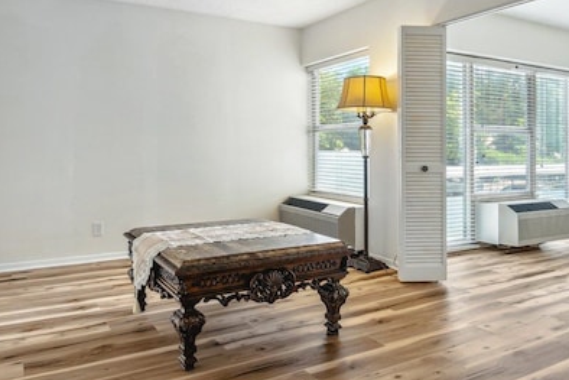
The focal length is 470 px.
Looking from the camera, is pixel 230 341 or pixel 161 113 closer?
pixel 230 341

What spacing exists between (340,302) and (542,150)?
4.21 metres

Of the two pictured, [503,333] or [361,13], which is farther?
[361,13]

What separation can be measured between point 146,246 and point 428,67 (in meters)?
2.56

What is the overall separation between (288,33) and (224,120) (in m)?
1.28

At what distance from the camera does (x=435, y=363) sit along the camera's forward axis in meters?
2.41

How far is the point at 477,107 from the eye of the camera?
16.8 ft

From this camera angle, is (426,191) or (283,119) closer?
(426,191)

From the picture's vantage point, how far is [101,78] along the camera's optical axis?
4.10 metres

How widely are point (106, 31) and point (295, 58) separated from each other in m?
2.10

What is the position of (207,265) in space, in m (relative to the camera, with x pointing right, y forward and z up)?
(-0.38, 2.28, -0.36)

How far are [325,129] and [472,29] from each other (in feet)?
5.93

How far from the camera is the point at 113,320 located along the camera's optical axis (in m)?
2.86

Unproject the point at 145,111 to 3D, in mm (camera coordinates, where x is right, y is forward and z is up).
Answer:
(-1344, 4338, 752)

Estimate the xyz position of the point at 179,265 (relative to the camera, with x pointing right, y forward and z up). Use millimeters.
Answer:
(-509, 2240, -358)

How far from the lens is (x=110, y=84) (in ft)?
13.6

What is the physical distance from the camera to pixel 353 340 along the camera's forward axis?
2.65m

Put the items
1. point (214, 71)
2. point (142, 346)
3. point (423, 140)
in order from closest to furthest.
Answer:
point (142, 346) < point (423, 140) < point (214, 71)

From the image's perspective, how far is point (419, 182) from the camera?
3.79 meters

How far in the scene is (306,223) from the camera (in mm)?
4768

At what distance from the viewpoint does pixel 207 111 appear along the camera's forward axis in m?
4.68

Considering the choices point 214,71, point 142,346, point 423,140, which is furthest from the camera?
point 214,71

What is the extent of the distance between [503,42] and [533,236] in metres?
2.07
